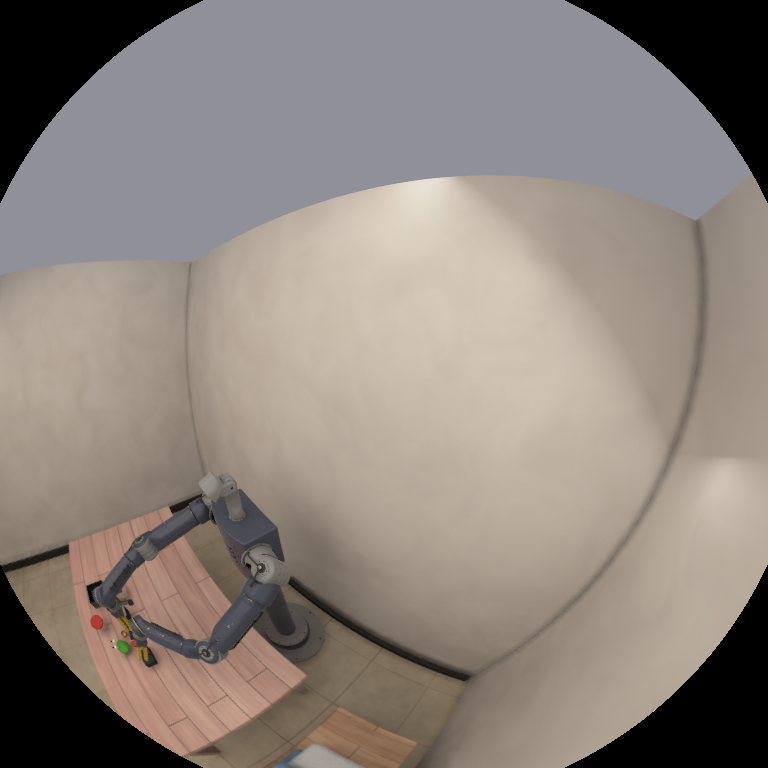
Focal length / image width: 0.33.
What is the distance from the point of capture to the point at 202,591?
80.8 centimetres

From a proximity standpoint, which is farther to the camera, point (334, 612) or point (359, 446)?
point (334, 612)

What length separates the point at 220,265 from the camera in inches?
54.40

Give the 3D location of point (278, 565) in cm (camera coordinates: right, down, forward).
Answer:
(-35.4, 61.0, 65.7)

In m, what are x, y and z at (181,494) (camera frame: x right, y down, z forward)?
(-2.274, 1.241, 2.048)

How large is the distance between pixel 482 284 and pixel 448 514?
28.97 inches

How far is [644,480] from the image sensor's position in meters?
0.420

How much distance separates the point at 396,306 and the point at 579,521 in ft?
2.934

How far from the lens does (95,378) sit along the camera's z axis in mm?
1163

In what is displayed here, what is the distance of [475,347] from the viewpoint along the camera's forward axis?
2.165 ft

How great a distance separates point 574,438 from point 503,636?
3.608 ft

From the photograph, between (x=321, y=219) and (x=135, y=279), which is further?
(x=135, y=279)

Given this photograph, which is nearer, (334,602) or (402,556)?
(402,556)

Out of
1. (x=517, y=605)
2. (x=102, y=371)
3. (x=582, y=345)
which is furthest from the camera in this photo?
(x=102, y=371)

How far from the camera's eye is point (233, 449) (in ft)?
5.319

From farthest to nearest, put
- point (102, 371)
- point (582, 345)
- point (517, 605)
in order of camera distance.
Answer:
point (102, 371) > point (517, 605) > point (582, 345)

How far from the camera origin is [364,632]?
122.0 centimetres

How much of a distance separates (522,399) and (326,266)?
0.810 metres

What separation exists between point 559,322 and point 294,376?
100.4cm

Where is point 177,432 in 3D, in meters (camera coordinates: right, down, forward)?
(-2.116, 0.497, 1.991)

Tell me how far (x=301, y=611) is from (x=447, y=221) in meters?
2.458

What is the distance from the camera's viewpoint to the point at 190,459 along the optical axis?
2.147m

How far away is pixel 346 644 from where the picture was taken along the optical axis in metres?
1.138
